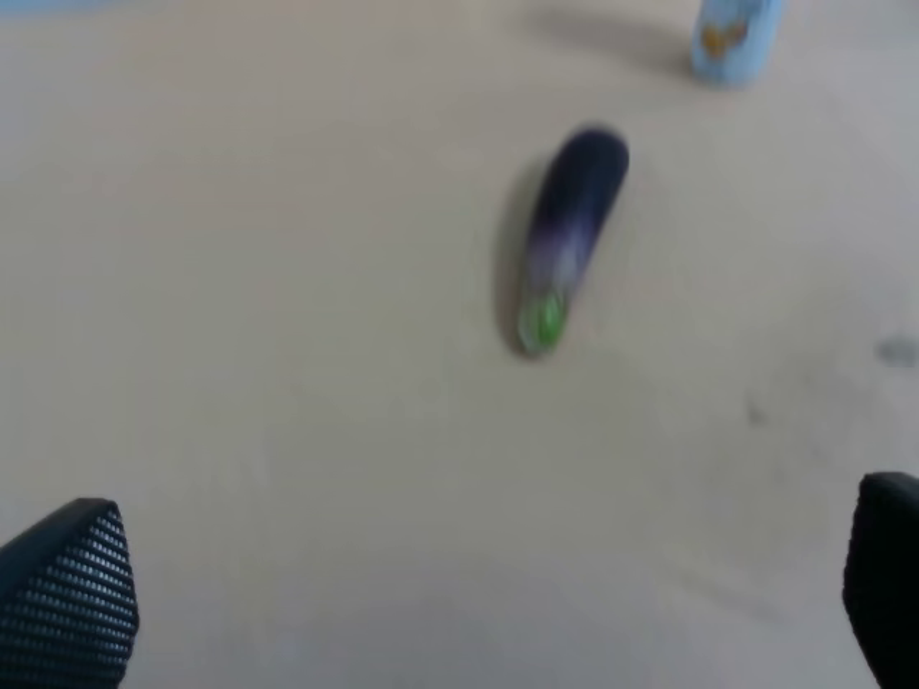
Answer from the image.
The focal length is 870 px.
- sideways move needed to align with the eggplant at pixel (585, 175)? Give it in mm. Return JSON. Use signs: + is right.
- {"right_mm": 63}
- tcp to the eggplant at pixel (585, 175) along the approach axis, how far
Give it in mm. Return JSON.
- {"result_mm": 351}
